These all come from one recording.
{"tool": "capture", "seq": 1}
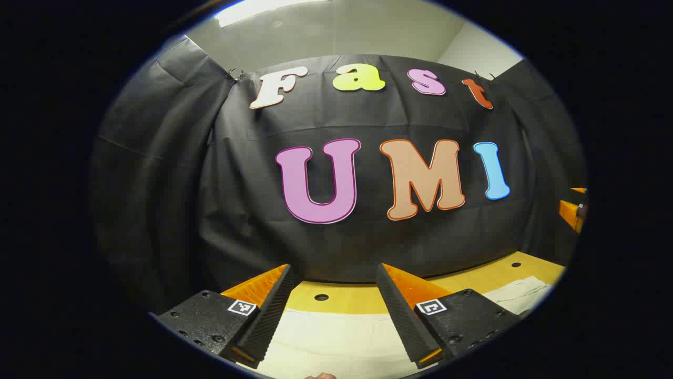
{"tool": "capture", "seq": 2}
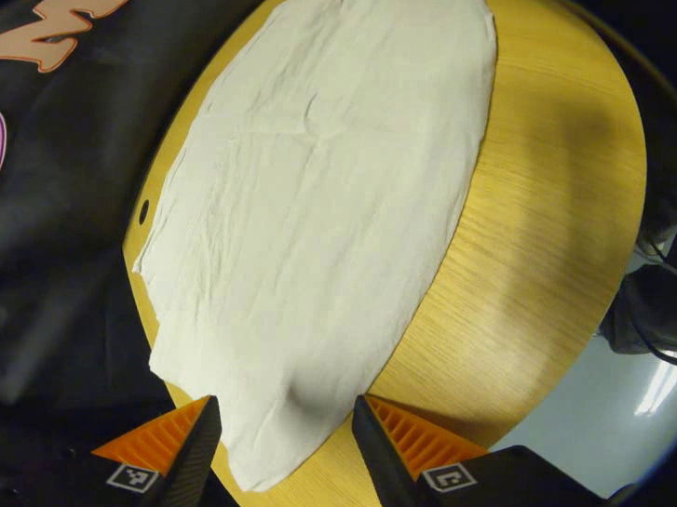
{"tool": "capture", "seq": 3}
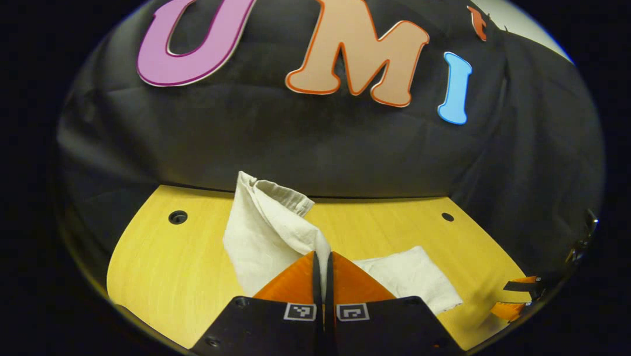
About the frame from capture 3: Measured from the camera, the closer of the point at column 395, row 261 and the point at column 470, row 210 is the point at column 395, row 261.
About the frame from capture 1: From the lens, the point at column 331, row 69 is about 664 mm away.
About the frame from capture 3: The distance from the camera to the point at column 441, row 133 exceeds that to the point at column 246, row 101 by 147 mm.
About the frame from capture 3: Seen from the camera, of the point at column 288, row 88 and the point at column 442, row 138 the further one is the point at column 442, row 138.
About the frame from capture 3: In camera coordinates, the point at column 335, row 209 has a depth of 491 mm.
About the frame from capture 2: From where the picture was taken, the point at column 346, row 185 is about 169 mm away.
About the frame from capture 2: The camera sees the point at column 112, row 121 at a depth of 410 mm.
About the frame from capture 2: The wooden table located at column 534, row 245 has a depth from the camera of 107 mm.
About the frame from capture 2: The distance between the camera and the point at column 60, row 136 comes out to 330 mm.
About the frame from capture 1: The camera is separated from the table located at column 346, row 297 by 497 mm.
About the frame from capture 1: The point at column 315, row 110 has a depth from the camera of 624 mm.
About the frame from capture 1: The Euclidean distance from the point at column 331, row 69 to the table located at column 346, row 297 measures 1182 mm.
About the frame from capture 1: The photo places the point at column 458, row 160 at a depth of 543 mm.
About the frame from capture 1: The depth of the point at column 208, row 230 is 579 mm.
